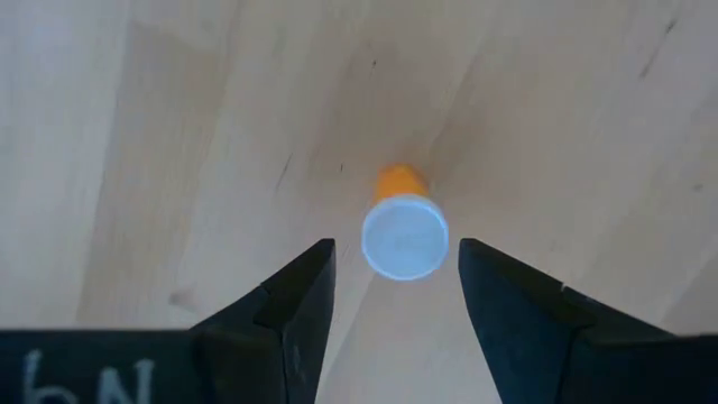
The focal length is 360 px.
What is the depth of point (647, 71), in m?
0.143
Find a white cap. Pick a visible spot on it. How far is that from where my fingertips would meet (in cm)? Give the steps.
Where the fingertips would meet: pixel (392, 259), depth ≈ 10.9 cm
White cap: pixel (405, 231), depth ≈ 10.4 cm
Forward = object depth - fingertip depth = 10.4 - 10.9 = -0.5 cm
Right of the fingertips ≈ 0.3 cm
Down from the fingertips ≈ -0.9 cm
Straight-line distance = √(forward² + right² + down²) = √((-0.5)² + 0.3² + (-0.9)²) = 1.1 cm
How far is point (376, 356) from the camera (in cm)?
18.6
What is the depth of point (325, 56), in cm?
14.9
